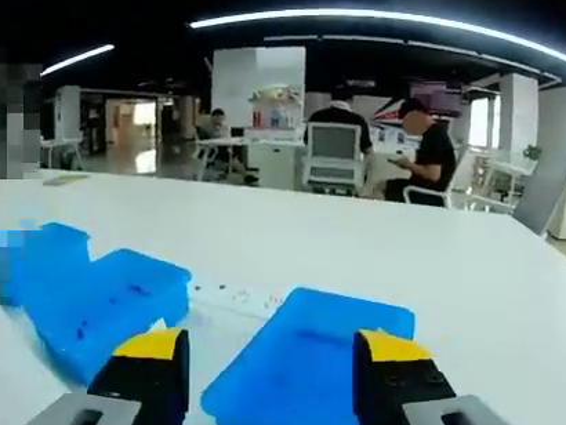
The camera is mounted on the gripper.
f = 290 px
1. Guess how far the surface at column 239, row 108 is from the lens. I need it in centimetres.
399.7cm
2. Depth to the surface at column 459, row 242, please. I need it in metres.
0.563m
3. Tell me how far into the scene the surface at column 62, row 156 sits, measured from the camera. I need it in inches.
165.5in
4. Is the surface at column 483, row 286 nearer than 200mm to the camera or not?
no
